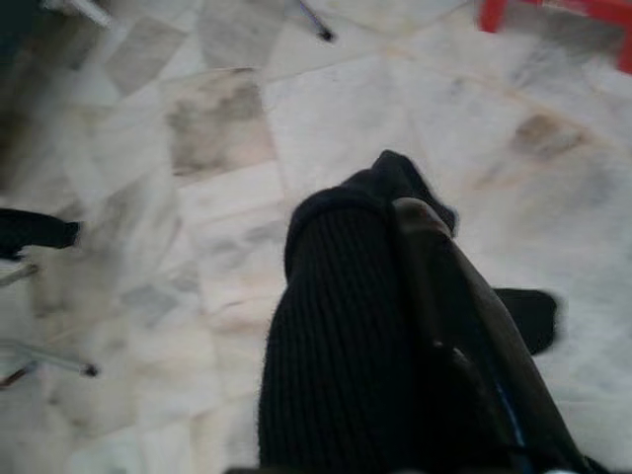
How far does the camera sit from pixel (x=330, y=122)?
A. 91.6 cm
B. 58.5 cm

A. 91.6 cm

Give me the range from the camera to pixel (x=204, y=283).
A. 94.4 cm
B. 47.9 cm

A. 94.4 cm

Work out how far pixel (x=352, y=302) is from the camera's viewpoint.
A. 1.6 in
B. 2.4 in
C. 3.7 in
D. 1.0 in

B. 2.4 in

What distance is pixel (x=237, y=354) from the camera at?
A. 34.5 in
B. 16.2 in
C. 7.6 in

A. 34.5 in

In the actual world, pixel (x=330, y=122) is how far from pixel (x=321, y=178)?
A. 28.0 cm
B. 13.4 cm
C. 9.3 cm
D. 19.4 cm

B. 13.4 cm

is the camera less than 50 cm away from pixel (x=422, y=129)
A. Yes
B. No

B. No

